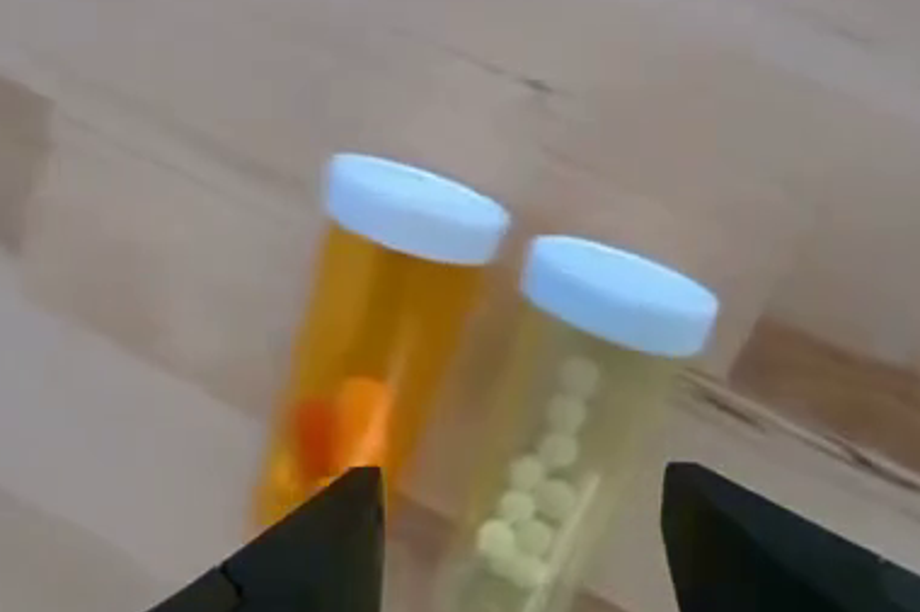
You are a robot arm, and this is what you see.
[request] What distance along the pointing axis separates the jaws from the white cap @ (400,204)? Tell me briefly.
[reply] 0.017m ahead.
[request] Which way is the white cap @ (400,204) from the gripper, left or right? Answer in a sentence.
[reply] Pretty sure it's left.
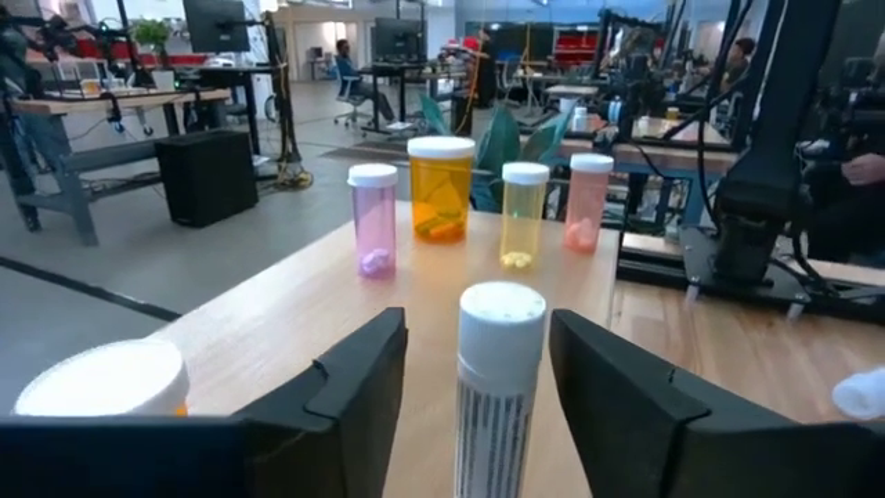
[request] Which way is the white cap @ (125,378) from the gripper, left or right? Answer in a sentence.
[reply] Pretty sure it's left.
